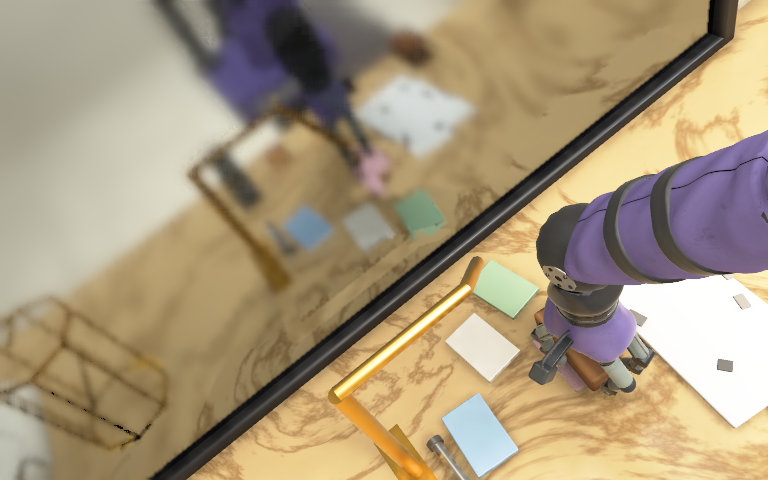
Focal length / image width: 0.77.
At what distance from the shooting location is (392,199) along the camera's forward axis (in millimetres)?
790

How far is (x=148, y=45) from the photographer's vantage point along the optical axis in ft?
1.704

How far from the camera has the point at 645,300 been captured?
769 millimetres

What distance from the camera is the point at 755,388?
2.184 feet

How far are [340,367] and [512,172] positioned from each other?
39.0 cm

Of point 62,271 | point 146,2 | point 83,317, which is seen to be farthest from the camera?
point 83,317

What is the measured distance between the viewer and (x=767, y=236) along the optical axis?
0.960 feet

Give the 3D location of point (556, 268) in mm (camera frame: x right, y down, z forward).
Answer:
(142, 23, 488)

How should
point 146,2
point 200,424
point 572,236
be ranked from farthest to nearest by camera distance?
point 200,424
point 146,2
point 572,236

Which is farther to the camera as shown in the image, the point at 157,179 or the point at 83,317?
the point at 83,317

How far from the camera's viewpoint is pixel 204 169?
2.020 feet

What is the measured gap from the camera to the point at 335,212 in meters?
0.748

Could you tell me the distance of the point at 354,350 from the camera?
88.7cm

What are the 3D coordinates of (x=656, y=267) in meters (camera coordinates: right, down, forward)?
(0.177, 0.018, 0.384)

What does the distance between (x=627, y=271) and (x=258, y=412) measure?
2.031 feet

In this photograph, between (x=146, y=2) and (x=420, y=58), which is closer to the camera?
(x=146, y=2)

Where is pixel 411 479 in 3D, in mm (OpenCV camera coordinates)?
(35, 302, 746)

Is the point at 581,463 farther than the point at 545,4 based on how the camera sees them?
No

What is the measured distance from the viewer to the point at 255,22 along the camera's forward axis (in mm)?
559

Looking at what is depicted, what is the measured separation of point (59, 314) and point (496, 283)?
0.558 metres

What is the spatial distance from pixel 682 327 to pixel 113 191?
669 mm

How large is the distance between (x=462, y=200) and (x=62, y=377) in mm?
560

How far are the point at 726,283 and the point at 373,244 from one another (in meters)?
0.454
